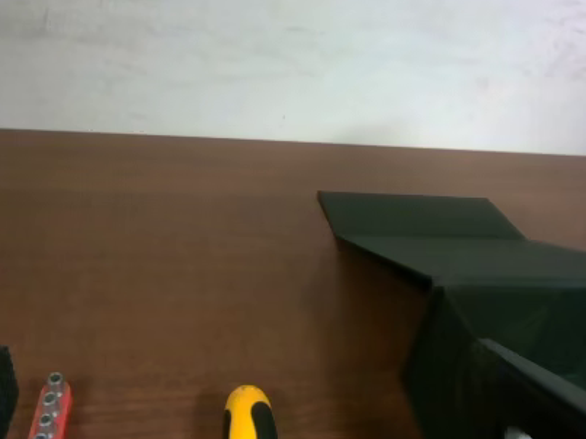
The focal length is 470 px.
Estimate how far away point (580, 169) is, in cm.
66.8
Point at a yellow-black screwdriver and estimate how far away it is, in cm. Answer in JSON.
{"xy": [250, 433], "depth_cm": 23.5}
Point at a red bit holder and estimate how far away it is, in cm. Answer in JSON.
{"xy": [51, 417], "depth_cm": 24.9}
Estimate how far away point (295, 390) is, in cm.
29.8
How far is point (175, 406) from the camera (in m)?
0.28
